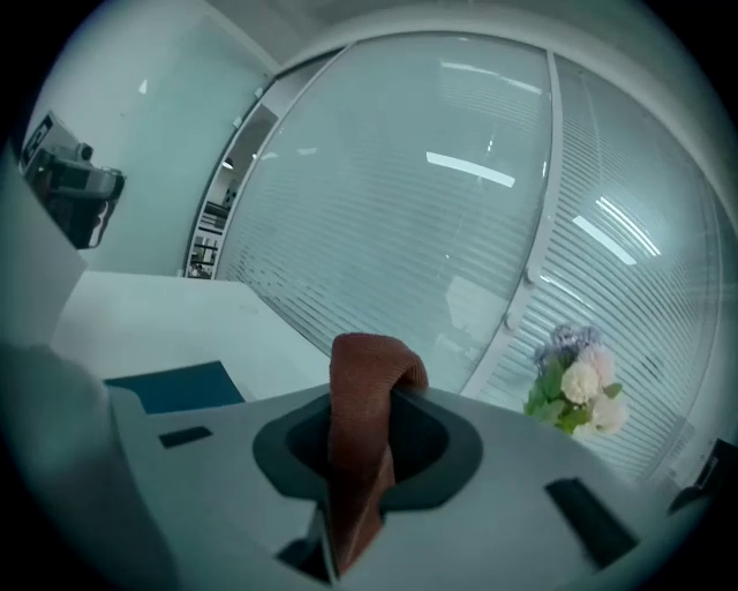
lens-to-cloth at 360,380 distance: 7.0 centimetres
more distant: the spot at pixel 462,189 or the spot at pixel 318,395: the spot at pixel 462,189
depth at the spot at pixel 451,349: 34.5 centimetres
